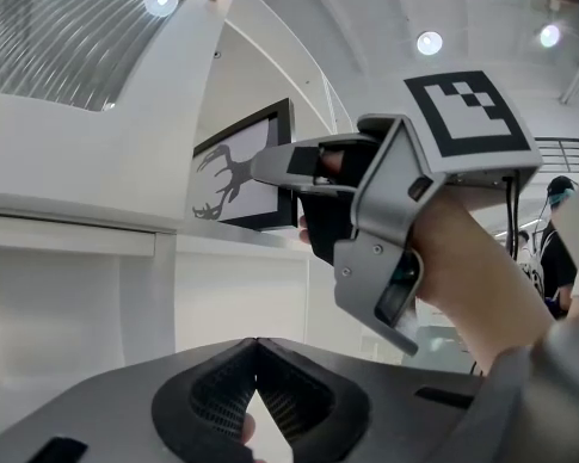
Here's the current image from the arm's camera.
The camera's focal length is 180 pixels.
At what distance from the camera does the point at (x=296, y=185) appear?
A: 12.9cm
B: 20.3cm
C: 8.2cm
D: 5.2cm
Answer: A
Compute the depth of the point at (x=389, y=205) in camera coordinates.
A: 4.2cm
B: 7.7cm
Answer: B
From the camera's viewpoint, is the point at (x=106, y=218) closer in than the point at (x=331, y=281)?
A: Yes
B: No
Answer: A
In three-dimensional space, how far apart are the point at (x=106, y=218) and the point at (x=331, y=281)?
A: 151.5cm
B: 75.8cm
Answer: B
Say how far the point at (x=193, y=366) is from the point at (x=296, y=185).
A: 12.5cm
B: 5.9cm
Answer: A
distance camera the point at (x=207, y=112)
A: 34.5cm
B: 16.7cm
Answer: A
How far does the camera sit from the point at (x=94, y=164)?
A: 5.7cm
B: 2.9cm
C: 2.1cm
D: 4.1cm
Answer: A
